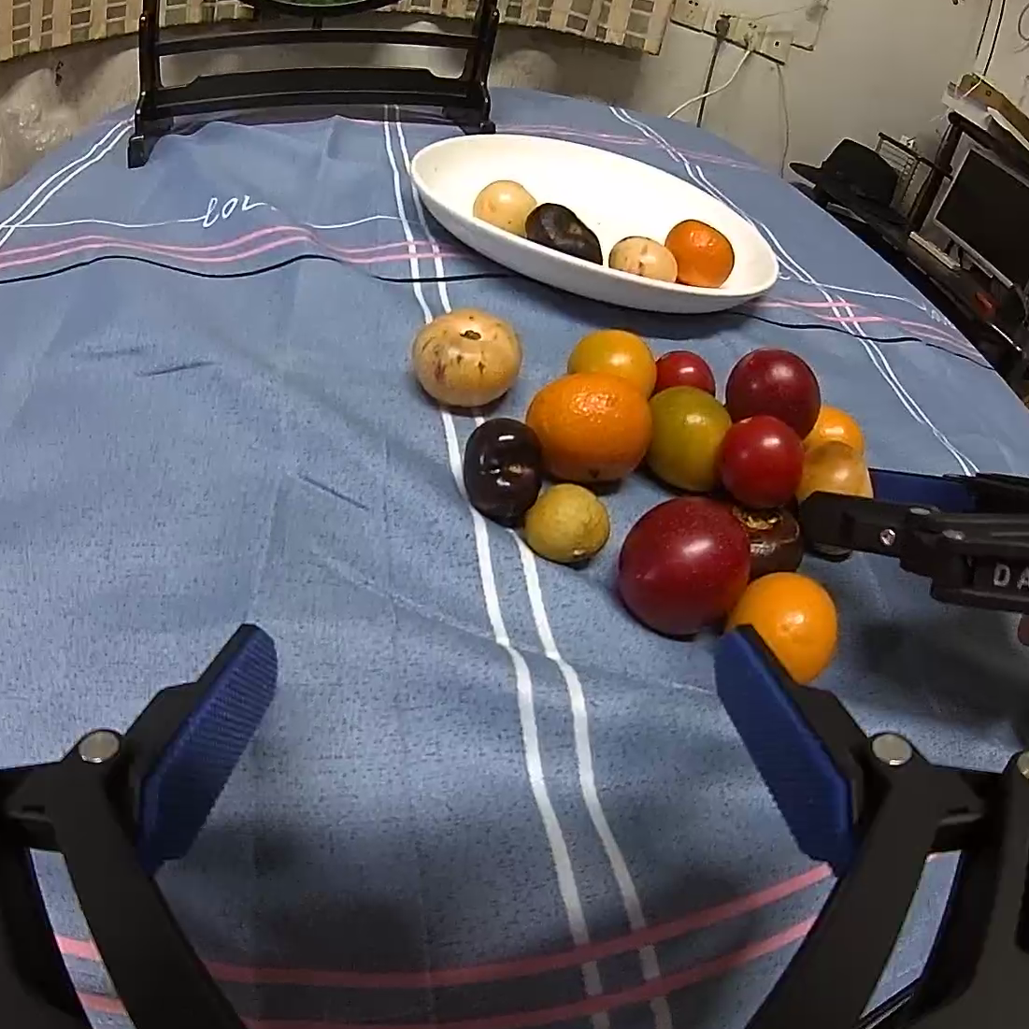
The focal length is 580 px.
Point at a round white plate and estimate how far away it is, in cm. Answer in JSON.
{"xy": [615, 192], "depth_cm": 42.3}
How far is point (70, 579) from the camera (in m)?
0.144
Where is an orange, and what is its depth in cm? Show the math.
Position in the image: (589, 421)
Edges: (531, 428), (651, 428)
Size in pixels = 651 − 531 = 120 px
Real size ≈ 4.3 cm
Depth = focal length × real size / size in pixels = 580 × 4.3 / 120 = 20.8 cm
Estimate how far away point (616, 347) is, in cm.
22.8
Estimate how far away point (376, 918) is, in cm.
9.8
